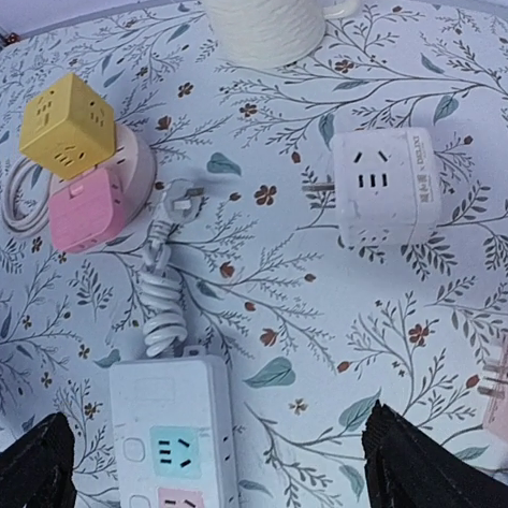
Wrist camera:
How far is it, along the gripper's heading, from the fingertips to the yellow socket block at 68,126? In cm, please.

19.9

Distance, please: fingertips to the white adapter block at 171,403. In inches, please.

5.1

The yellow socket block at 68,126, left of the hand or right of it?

left

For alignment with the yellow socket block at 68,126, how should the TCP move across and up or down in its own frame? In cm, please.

left 10.8; up 6.4

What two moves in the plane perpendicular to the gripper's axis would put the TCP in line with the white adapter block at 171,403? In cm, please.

left 2.8; down 9.0

